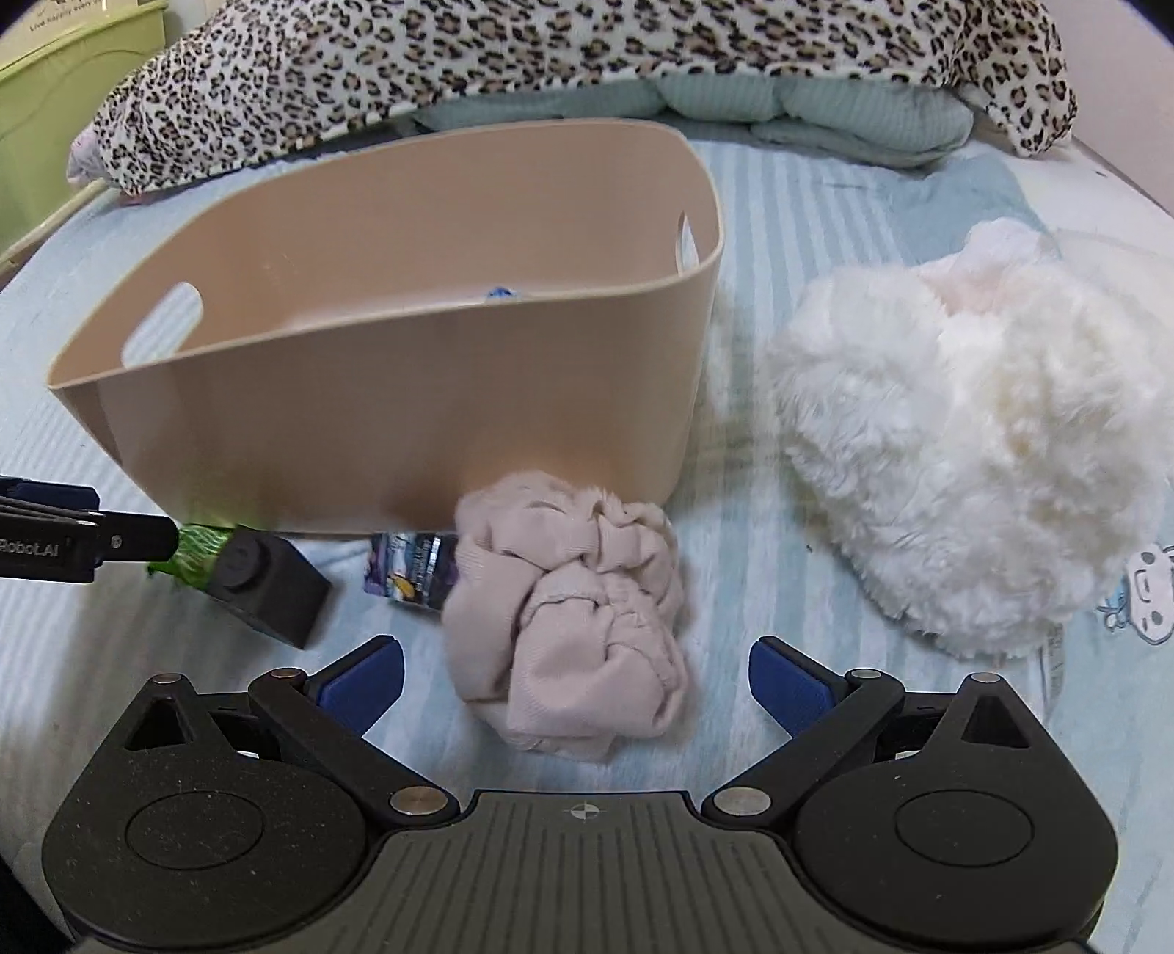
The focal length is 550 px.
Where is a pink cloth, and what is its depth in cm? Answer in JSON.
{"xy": [564, 601], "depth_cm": 14.7}
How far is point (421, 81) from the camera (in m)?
0.47
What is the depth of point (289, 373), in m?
0.14
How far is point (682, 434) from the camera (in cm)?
19.4
